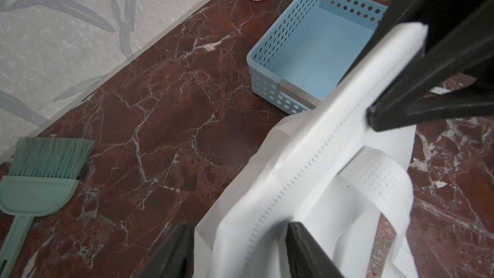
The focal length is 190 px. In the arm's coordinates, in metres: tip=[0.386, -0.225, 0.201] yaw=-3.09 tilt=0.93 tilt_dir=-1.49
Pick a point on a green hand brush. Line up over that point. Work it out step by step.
Green hand brush: at (37, 188)
Spot straight below the gripper: (244, 228)
Gap right in the image ~ -0.321 m
Gap up in the image ~ 0.053 m
Image right, in the arm's axes = (cos(yaw), sin(yaw)) = (cos(-3.09), sin(-3.09)) = (-0.999, -0.052)
Image up, in the arm's axes = (-sin(yaw), cos(yaw)) = (0.052, -0.999)
Move = gap right * image right + gap up * image up = -0.321 * (-0.999, -0.052) + 0.053 * (0.052, -0.999) = (0.323, -0.036) m
Goal = tip + move = (0.386, -0.225) + (0.323, -0.036) = (0.709, -0.261) m
Length of the move = sqrt(0.323**2 + (-0.036)**2) = 0.325 m
Lined up to begin with (within 0.02 m)? 0.325 >= 0.02, so no
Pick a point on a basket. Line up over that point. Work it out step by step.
Basket: at (302, 57)
Spot straight below the gripper: (244, 228)
Gap right in the image ~ 0.122 m
Gap up in the image ~ 0.289 m
Image right, in the arm's axes = (cos(yaw), sin(yaw)) = (cos(-3.09), sin(-3.09)) = (-0.999, -0.052)
Image up, in the arm's axes = (-sin(yaw), cos(yaw)) = (0.052, -0.999)
Move = gap right * image right + gap up * image up = 0.122 * (-0.999, -0.052) + 0.289 * (0.052, -0.999) = (-0.107, -0.295) m
Goal = tip + move = (0.386, -0.225) + (-0.107, -0.295) = (0.279, -0.520) m
Length of the move = sqrt((-0.107)**2 + (-0.295)**2) = 0.314 m
Lined up to begin with (within 0.02 m)? 0.314 >= 0.02, so no
